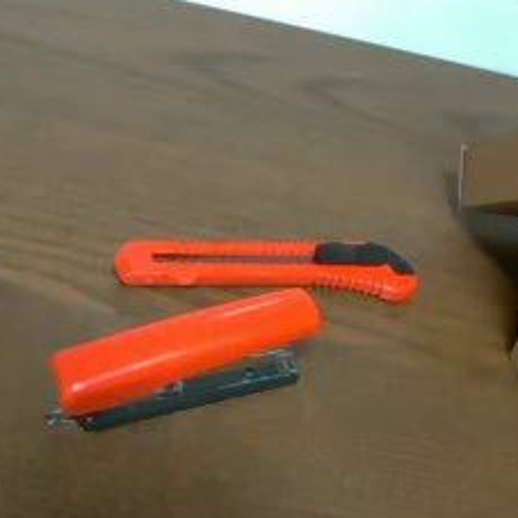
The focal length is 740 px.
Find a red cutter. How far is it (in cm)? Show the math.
Location: (359, 268)
Edges: (117, 255), (413, 273)
Size in the image = √((413 − 117)² + (273 − 255)²) = 297 px
Actual size ≈ 14.4 cm
Depth = focal length × actual size / size in the image = 740 × 14.4 / 297 = 35.9 cm
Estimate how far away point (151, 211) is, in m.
0.379
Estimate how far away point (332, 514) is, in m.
0.270
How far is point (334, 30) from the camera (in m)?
0.600
